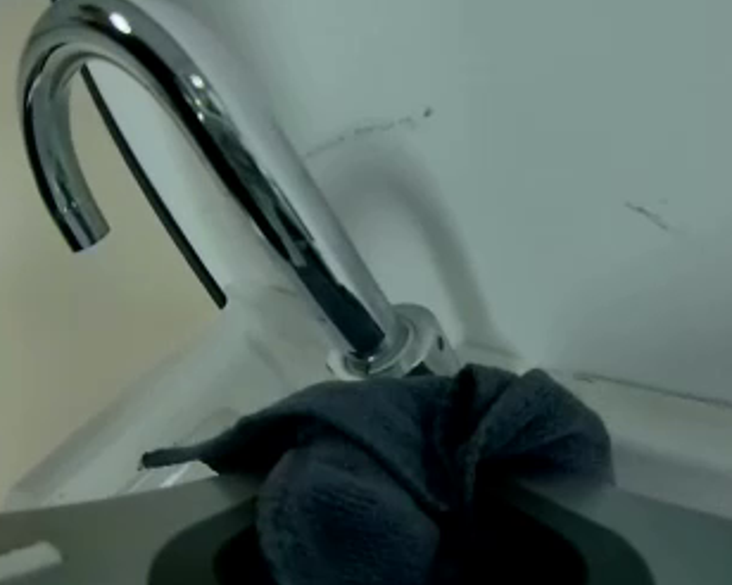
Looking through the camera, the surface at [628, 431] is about 13.3 centimeters away.
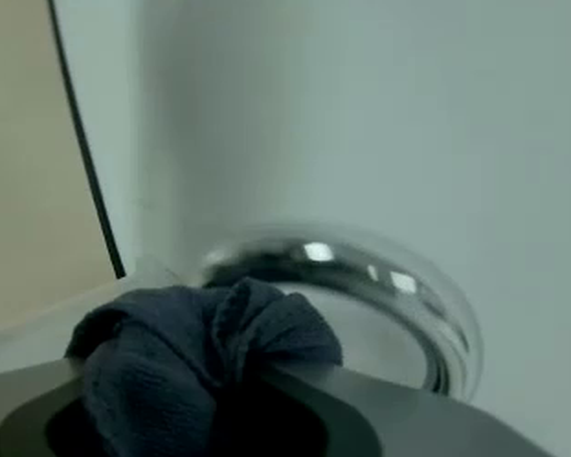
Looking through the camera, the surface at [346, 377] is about 8.8 centimeters away.
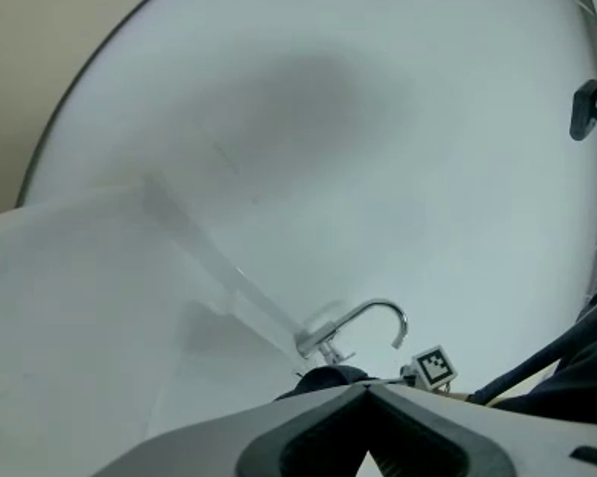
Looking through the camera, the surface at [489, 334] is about 77.3 centimeters away.
